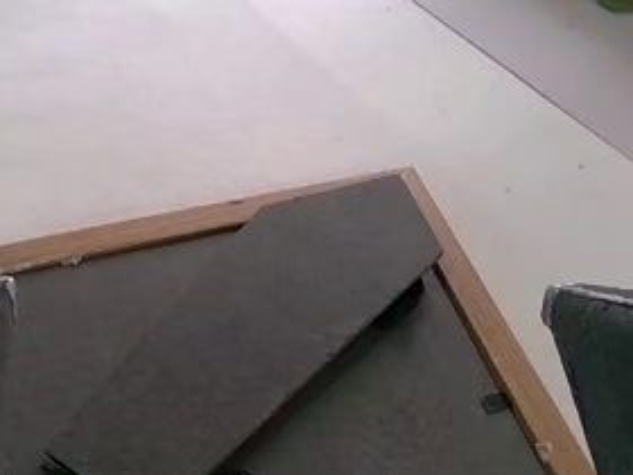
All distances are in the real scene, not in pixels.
Distance of point x=204, y=426 relative to point x=141, y=121? Reply in plain English.
=> Roughly 107 millimeters.
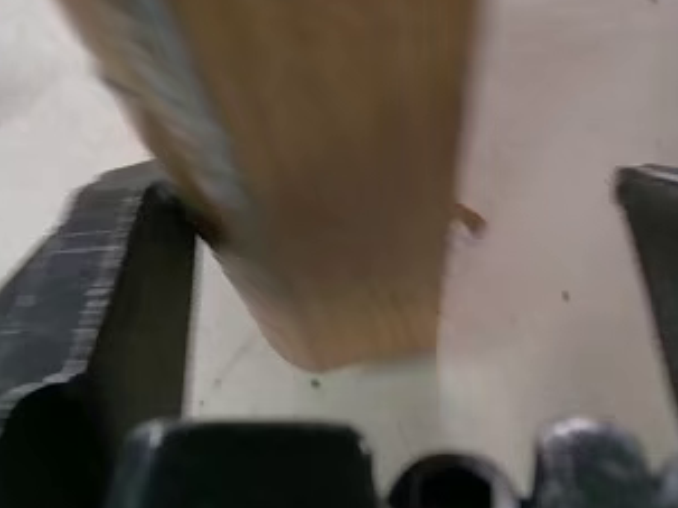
Distance of point x=388, y=372 relative to point x=231, y=265? Reply in plain English.
=> Roughly 41 millimeters.
